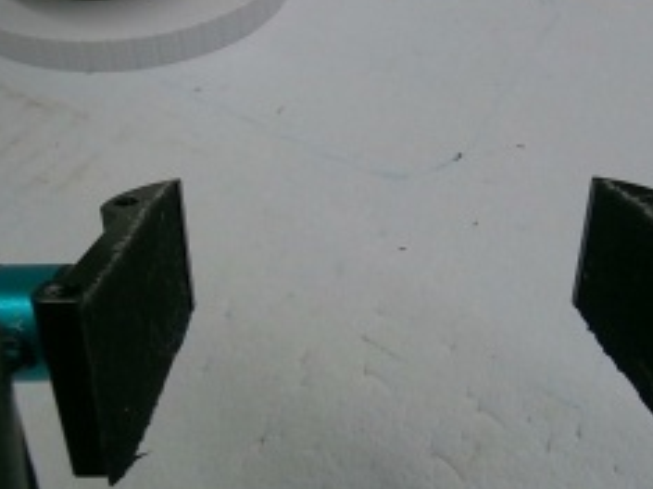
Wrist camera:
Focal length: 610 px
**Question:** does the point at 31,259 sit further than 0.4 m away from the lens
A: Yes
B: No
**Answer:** B: No

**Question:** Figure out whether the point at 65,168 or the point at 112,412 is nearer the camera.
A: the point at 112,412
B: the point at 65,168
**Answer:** A: the point at 112,412

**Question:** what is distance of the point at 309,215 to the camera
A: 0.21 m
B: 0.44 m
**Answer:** A: 0.21 m

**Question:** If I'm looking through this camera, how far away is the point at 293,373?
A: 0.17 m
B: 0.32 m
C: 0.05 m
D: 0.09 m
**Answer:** A: 0.17 m

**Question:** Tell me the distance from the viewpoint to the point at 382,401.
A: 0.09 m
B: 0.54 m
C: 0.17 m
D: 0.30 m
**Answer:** C: 0.17 m

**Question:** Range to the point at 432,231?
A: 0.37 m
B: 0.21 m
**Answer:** B: 0.21 m

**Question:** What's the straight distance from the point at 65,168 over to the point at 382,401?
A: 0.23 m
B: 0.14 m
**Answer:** B: 0.14 m

